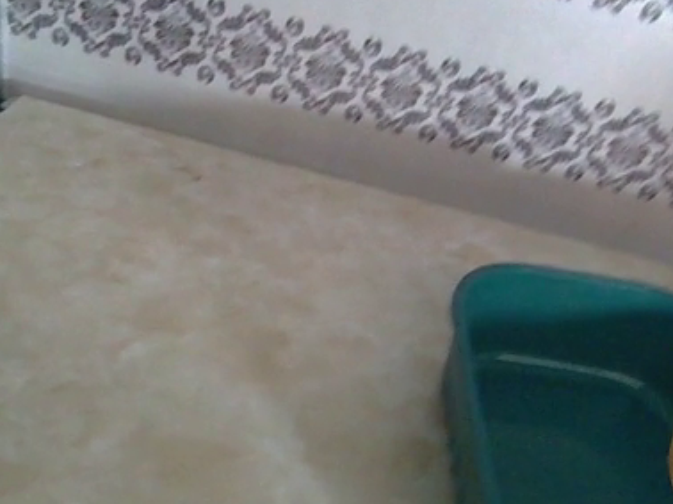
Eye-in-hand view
What is the forward (approach-axis) distance from the jaw tips to the dark teal tub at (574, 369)? No need to be exact. Tell me briefly. -> That'd be 10 inches.
Relative to my fingertips, how far to the side is the dark teal tub? No need to be exact. Tell me briefly. -> Roughly 6 inches right.
